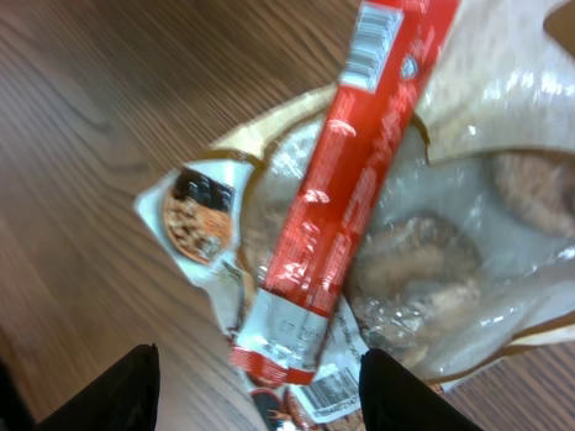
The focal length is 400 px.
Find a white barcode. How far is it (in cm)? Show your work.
Pixel: (380, 19)
Edges: (352, 41), (389, 52)
Span in the image = sqrt((389 - 352)^2 + (52 - 41)^2) = 39 px
True span ≈ 1.4 cm
Distance = focal length * true span / span in the image = 400 * 1.4 / 39 = 14.4 cm
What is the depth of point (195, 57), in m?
0.216
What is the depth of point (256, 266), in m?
0.161
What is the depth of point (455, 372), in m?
0.146
